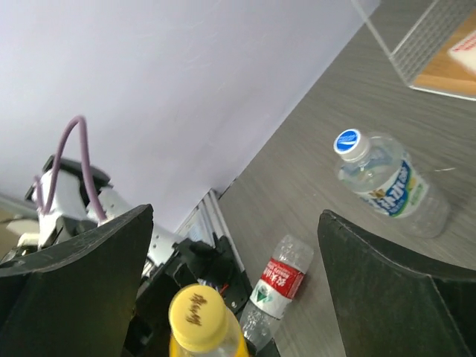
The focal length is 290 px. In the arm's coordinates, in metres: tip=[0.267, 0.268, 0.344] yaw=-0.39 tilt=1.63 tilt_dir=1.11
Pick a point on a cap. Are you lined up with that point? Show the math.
Cap: pixel (197, 310)
Where the gripper would land if lowered vertically: (453, 346)
Gap right in the picture ≈ -0.038 m
Gap up in the picture ≈ -0.035 m (measured parallel to the ground, though from here the point appears above the landing spot)
Picture right, in the arm's axes = (cos(yaw), sin(yaw)) = (cos(-0.39), sin(-0.39)) = (0.925, -0.380)
Picture up, in the arm's axes = (-sin(yaw), cos(yaw)) = (0.380, 0.925)
Move = gap right · picture right + gap up · picture up = -0.038 · (0.925, -0.380) + (-0.035) · (0.380, 0.925) = (-0.048, -0.018) m
New position = tip + move = (0.267, 0.268) + (-0.048, -0.018) = (0.219, 0.250) m
Distance to move = √((-0.048)² + (-0.018)²) = 0.051 m
Lined up (within 0.02 m)? 0.051 ≥ 0.02, so no
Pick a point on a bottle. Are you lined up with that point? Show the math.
Bottle: pixel (375, 169)
Where the gripper would land if lowered vertically: (453, 346)
Gap right in the picture ≈ 0.039 m (measured parallel to the ground, though from here the point appears left of the landing spot)
Gap up in the picture ≈ 0.123 m
Picture right, in the arm's axes = (cos(yaw), sin(yaw)) = (cos(-0.39), sin(-0.39)) = (0.925, -0.380)
Picture up, in the arm's axes = (-sin(yaw), cos(yaw)) = (0.380, 0.925)
Move = gap right · picture right + gap up · picture up = 0.039 · (0.925, -0.380) + 0.123 · (0.380, 0.925) = (0.083, 0.099) m
New position = tip + move = (0.267, 0.268) + (0.083, 0.099) = (0.350, 0.367) m
Distance to move = √(0.083² + 0.099²) = 0.129 m
Lined up (within 0.02 m)? 0.129 ≥ 0.02, so no
